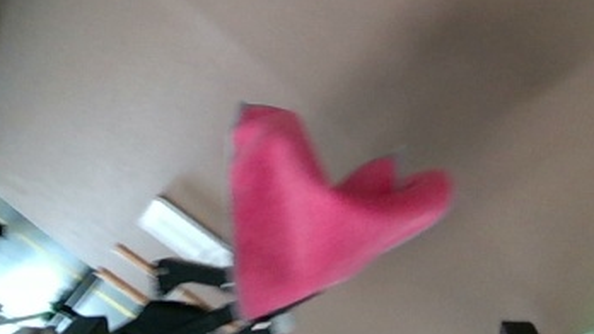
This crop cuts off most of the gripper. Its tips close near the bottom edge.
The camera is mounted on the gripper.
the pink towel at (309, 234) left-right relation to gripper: left
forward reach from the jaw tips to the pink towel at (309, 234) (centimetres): 30.1
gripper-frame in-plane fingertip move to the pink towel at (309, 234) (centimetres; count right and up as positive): [-1.8, -7.7]
